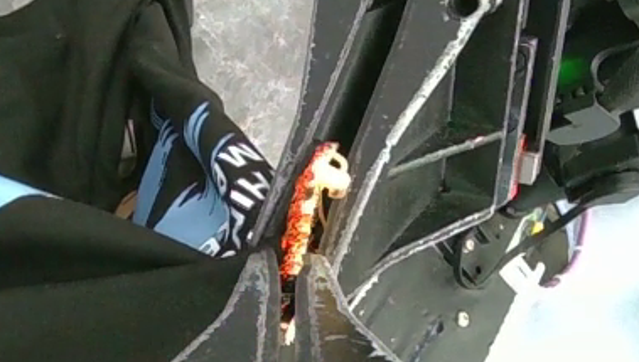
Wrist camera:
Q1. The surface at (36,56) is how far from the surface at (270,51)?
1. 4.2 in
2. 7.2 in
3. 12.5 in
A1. 2. 7.2 in

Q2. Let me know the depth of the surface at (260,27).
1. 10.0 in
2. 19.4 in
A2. 2. 19.4 in

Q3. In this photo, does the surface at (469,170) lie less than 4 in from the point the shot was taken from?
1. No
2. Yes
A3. 1. No

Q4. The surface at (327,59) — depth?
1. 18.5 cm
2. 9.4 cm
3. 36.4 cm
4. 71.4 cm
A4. 1. 18.5 cm

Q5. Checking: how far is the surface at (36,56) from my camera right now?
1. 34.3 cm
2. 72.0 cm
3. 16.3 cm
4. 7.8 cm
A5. 1. 34.3 cm

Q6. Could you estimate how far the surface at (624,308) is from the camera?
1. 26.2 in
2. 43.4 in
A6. 1. 26.2 in

